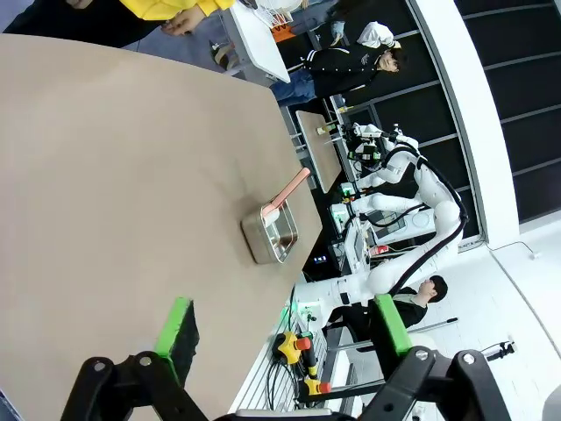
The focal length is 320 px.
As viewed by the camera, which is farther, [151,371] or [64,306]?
[64,306]

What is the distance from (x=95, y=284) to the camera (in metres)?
0.304

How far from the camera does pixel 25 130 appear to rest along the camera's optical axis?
25.7cm

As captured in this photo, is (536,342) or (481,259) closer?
(536,342)

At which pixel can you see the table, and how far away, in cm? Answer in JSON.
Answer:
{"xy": [115, 175], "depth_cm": 37.6}

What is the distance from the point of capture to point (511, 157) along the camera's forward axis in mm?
3843

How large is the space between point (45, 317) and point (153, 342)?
0.149 meters

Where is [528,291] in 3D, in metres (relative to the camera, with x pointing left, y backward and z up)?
(-2.947, -2.874, -0.899)

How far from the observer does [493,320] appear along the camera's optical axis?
2828 mm

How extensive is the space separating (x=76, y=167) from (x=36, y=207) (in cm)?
7.9

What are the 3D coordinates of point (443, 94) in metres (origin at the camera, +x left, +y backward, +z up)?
(-2.510, -4.189, 1.857)

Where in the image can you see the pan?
[270, 238]

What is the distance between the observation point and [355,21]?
4.321 meters

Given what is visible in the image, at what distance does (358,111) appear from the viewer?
15.524 feet

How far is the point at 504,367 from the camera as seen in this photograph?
7.188 ft

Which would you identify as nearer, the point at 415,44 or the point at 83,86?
the point at 83,86

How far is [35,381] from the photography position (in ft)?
0.647

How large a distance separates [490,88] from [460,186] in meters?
1.640

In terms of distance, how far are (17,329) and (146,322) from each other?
17.3 cm
